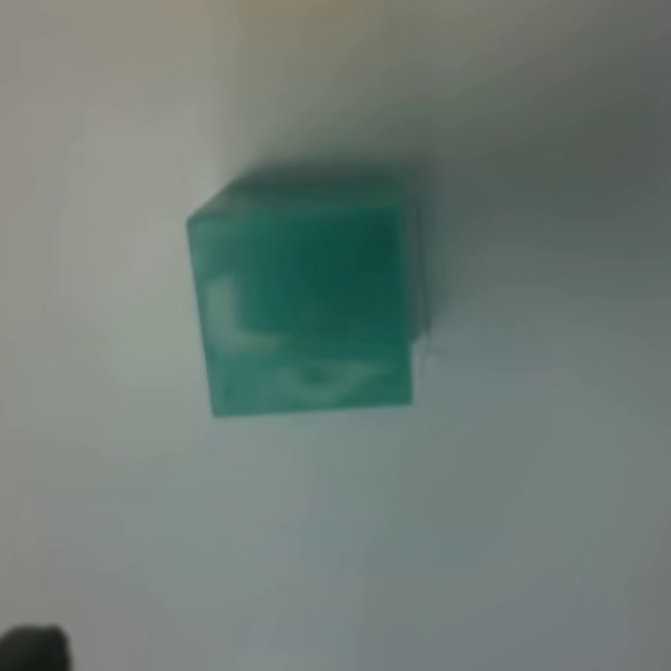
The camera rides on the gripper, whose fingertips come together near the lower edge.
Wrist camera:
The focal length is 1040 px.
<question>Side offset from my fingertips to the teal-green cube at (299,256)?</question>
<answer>9 millimeters to the left</answer>
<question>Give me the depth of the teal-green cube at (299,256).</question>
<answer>approximately 194 millimeters</answer>
